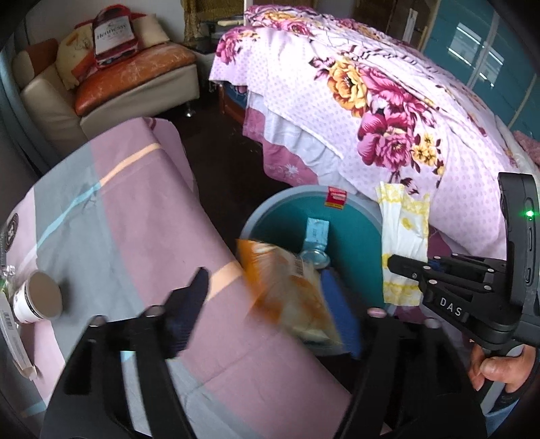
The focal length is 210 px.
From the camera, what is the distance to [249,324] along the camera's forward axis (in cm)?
15.9

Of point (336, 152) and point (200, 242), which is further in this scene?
point (336, 152)

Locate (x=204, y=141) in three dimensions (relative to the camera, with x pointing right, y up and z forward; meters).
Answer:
(-0.322, 0.419, 1.020)

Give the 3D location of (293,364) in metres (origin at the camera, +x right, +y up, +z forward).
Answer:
(0.024, -0.123, 0.144)

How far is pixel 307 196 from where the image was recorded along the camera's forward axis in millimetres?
305

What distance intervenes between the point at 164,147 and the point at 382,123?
0.395 m

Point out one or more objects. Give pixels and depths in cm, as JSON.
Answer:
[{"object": "teal bin", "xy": [358, 243], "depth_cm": 33.2}]

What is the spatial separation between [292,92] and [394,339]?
44.3 centimetres

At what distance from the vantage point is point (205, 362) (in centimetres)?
13.9

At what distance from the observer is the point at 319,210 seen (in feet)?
1.099

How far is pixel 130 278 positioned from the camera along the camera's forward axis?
166 mm

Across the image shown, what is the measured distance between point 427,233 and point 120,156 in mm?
394

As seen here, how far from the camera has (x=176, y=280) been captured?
171 mm

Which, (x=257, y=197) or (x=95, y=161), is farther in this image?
(x=257, y=197)

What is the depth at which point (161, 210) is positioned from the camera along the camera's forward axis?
0.202 meters

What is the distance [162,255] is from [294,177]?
0.480 meters

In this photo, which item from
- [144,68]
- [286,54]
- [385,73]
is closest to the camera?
[385,73]

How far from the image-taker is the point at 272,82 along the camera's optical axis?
0.389 meters
